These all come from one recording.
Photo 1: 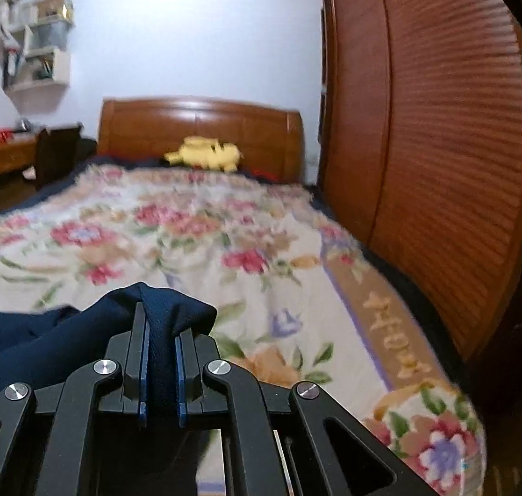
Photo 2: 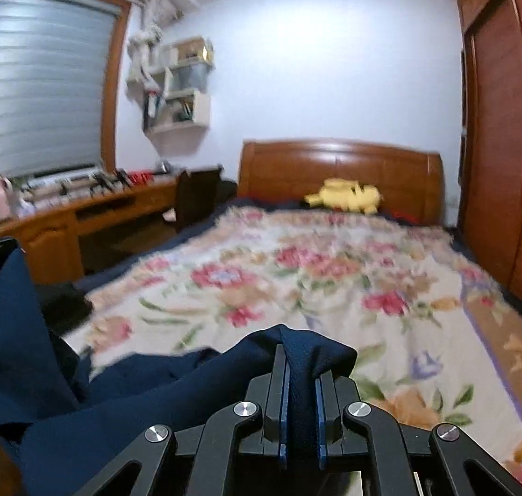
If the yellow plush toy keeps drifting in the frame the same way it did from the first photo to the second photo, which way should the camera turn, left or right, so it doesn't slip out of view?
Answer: right
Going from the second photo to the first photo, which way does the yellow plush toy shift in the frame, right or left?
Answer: left
